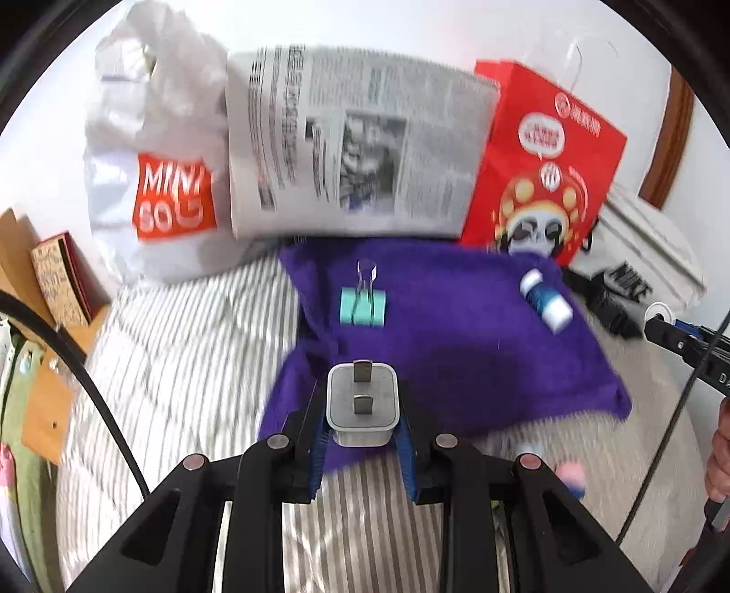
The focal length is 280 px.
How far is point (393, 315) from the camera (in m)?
0.272
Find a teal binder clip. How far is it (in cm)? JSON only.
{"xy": [364, 306], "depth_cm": 25.8}
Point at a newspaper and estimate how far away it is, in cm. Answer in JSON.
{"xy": [351, 146], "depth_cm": 23.2}
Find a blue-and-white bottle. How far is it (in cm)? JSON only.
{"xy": [544, 299], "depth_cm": 28.3}
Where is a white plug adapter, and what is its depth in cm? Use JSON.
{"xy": [362, 408], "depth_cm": 9.3}
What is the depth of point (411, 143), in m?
0.237
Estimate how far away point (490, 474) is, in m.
0.063
